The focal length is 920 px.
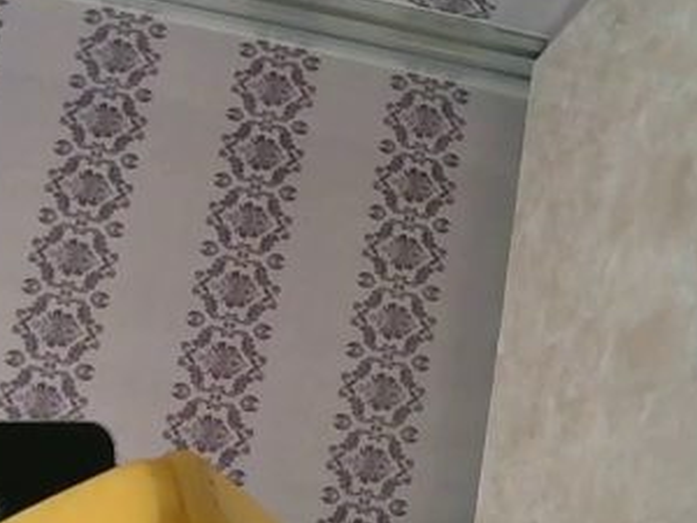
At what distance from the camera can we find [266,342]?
0.74 m

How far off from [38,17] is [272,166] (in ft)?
0.77

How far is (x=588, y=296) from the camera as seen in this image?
0.58 meters

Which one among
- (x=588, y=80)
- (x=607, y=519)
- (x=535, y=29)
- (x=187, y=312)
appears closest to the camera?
(x=607, y=519)

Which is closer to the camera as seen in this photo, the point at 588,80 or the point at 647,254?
the point at 647,254

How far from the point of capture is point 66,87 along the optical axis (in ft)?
2.49

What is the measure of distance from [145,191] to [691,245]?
43.8cm

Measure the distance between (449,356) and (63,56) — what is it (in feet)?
1.34

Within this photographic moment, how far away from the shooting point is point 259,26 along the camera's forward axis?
0.80m

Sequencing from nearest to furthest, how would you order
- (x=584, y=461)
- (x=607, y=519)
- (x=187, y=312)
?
1. (x=607, y=519)
2. (x=584, y=461)
3. (x=187, y=312)

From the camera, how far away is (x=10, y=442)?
193 millimetres

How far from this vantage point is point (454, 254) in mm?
790

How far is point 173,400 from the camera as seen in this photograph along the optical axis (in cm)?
71.5

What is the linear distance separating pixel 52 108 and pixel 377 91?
0.910 ft

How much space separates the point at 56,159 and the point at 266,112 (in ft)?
0.59

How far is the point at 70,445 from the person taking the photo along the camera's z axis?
199 mm

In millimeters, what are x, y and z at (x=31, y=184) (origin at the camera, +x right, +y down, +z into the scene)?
(-260, -63, 733)

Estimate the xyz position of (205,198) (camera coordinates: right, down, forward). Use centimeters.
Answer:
(-12.0, -5.2, 76.2)

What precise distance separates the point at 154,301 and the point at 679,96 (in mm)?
409

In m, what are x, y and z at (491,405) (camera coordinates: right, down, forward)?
(0.106, 0.109, 0.700)

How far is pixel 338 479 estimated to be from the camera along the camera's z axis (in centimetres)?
72.7

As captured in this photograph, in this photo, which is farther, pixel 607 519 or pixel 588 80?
pixel 588 80

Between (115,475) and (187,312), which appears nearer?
(115,475)
